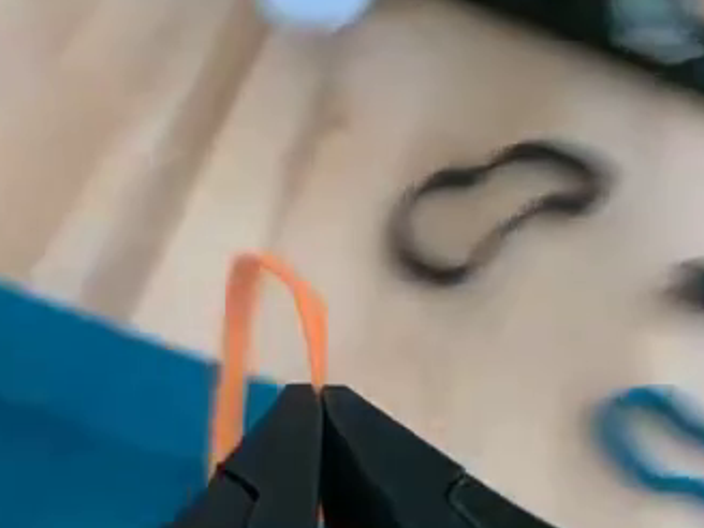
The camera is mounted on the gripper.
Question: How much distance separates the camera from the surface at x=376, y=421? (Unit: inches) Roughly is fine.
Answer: about 4 inches

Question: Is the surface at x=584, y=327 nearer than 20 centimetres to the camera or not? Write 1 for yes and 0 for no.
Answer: 0

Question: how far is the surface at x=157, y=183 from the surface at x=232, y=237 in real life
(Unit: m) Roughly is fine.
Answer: about 0.04 metres

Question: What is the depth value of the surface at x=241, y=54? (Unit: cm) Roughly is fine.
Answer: about 39 centimetres

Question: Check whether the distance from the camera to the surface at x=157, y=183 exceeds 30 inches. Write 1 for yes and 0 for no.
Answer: 0

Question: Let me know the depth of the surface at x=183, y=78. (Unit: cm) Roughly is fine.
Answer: about 36 centimetres

